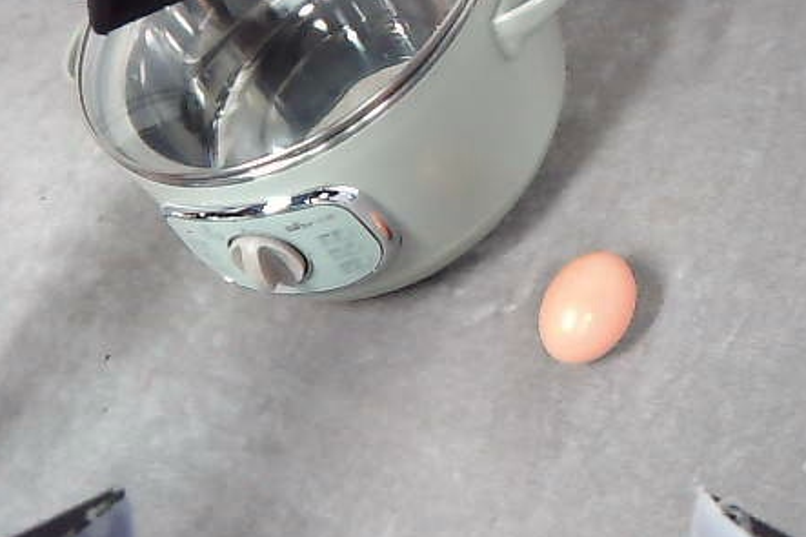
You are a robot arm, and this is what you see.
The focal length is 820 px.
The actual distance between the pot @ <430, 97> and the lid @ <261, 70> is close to 7.1 inches.
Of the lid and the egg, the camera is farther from the lid.
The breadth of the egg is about 1.7 inches.
